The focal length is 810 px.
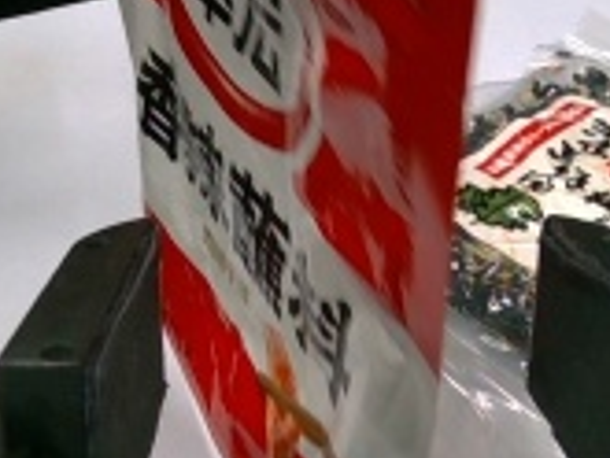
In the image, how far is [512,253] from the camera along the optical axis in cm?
31.6

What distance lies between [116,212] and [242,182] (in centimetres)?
21.9

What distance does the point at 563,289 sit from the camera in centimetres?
9.3

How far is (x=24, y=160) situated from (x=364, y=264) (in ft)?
1.045

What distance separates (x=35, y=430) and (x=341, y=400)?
0.079 meters

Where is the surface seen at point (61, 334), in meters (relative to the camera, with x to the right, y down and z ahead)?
(-0.023, 0.010, 0.074)

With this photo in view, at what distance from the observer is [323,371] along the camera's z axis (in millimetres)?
148

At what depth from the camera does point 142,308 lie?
89 mm

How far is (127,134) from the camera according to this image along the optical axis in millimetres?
416

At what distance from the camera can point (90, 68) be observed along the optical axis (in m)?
0.468

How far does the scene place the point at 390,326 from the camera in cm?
12.6

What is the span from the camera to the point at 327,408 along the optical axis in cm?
14.9

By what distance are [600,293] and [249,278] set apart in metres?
0.095

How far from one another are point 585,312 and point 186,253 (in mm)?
125

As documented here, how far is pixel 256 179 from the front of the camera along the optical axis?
157 millimetres

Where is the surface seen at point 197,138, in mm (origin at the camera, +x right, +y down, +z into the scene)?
(-24, -20, 180)

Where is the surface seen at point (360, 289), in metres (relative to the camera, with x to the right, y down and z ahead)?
(0.009, 0.010, 0.131)

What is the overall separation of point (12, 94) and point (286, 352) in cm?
34.9
